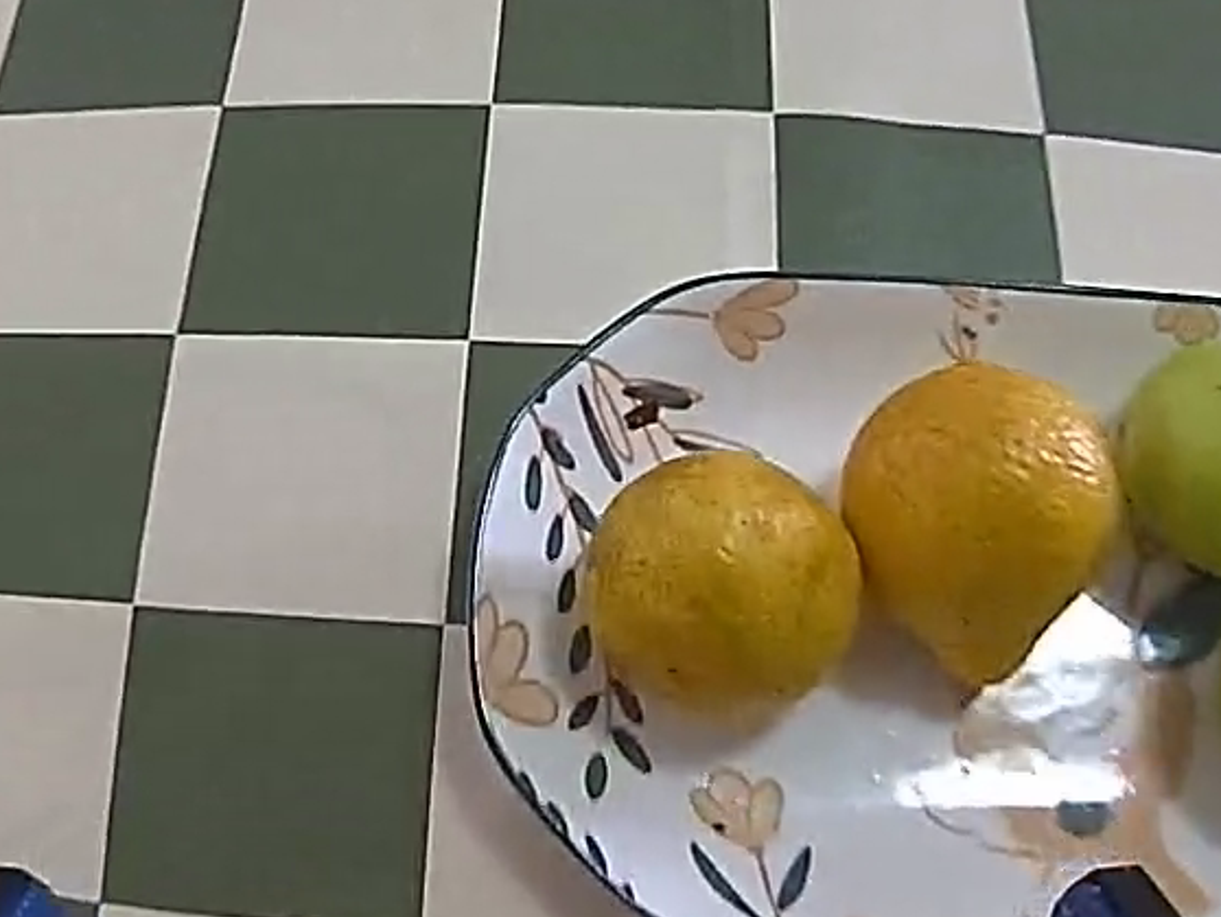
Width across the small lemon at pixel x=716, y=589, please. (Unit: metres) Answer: 0.06 m.
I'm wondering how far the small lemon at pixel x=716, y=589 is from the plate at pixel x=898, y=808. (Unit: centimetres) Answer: 8 cm.
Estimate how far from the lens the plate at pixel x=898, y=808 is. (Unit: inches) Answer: 12 in.
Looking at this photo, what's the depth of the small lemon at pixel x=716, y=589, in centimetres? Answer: 26 cm.
